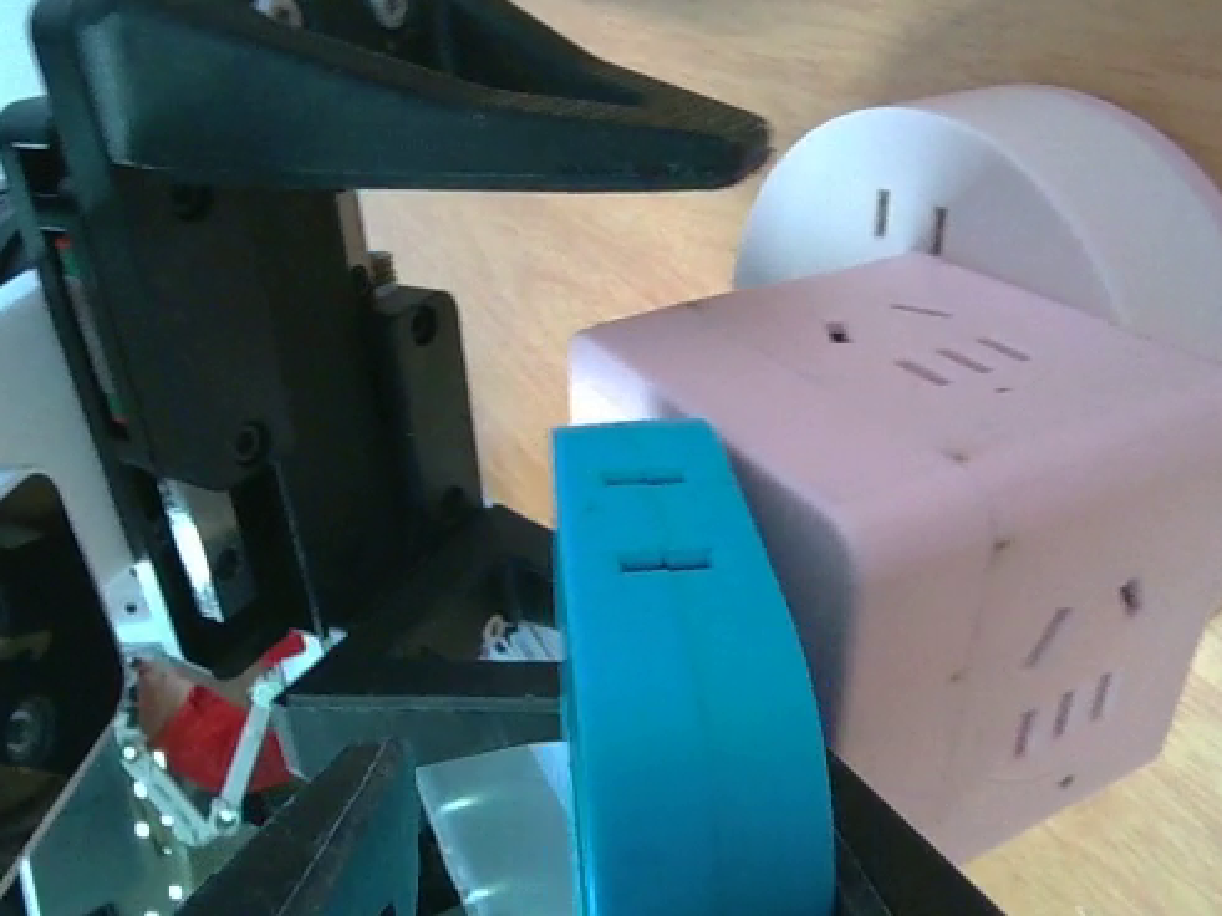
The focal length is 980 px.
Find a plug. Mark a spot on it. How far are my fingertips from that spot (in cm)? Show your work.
Where the fingertips would meet: pixel (586, 787), depth ≈ 9.5 cm
Plug: pixel (994, 374), depth ≈ 10.9 cm
Ahead = object depth - fingertip depth = 10.9 - 9.5 = 1.4 cm
Right of the fingertips ≈ 4.6 cm
Down from the fingertips ≈ -4.1 cm
Distance = √(ahead² + right² + down²) = √(1.4² + 4.6² + (-4.1)²) = 6.3 cm
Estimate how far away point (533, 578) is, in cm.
19.1
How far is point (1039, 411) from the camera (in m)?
0.102
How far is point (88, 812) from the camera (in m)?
1.089
